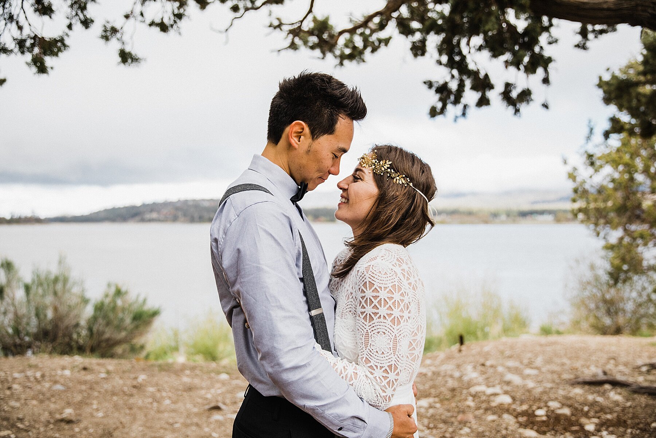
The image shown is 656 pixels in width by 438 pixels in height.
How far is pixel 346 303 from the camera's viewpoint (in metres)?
1.70

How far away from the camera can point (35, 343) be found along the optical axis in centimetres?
589

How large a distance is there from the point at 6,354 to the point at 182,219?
4.03 m

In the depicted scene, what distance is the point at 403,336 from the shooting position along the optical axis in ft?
5.05

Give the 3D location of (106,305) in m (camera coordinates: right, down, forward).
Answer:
(-2.90, 1.13, 6.20)

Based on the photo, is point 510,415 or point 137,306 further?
point 137,306

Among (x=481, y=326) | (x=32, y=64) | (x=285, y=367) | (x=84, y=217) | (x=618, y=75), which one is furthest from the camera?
(x=84, y=217)

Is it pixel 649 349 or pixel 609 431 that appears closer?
pixel 609 431

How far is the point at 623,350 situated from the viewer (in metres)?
5.54

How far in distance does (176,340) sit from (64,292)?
1.70 m

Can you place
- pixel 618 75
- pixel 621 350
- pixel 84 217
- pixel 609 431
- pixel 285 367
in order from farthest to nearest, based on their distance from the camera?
pixel 84 217
pixel 621 350
pixel 618 75
pixel 609 431
pixel 285 367

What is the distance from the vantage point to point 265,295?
1271mm

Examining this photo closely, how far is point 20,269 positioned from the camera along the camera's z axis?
609cm

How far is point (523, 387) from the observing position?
455 cm

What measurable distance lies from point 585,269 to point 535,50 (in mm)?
7102

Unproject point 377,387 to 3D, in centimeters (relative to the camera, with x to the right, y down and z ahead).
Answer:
(16, 53, 149)

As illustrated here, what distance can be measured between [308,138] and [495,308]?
7194 mm

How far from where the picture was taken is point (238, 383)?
5098 mm

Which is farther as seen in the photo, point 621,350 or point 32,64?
point 621,350

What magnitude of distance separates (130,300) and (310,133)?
5.71m

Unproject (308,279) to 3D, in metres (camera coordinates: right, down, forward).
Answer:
(-0.06, 0.18, 1.44)

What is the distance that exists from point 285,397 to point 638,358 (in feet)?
17.5

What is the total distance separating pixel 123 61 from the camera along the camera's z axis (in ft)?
11.1
